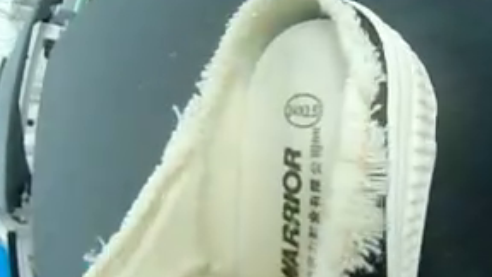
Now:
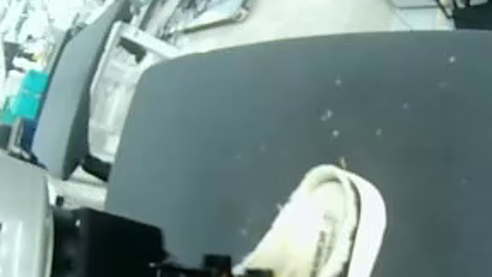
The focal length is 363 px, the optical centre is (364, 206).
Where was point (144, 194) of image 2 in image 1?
[57, 195]
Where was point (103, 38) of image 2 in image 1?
[25, 44]
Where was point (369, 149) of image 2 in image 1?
out of view
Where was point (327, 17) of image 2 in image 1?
out of view
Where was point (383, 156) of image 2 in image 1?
out of view
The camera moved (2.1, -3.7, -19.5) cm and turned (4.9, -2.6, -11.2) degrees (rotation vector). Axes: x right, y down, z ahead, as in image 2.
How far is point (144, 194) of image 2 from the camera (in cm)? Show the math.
In image 1: (57, 195)
Lens distortion: too large to triangulate
Depth by eye ≈ 54.4 cm
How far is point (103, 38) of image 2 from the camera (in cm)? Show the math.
In image 1: (25, 44)
Lens distortion: too large to triangulate
Depth by eye ≈ 95.3 cm
